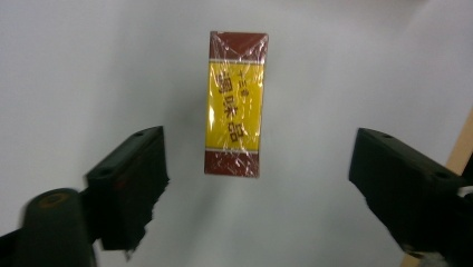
The longest visible dimension of the wrapped box is 57 millimeters.
A gripper closing on the wrapped box needs an opening of about 22 millimeters.
The distance between the lens and the wrapped box is 97 millimeters.
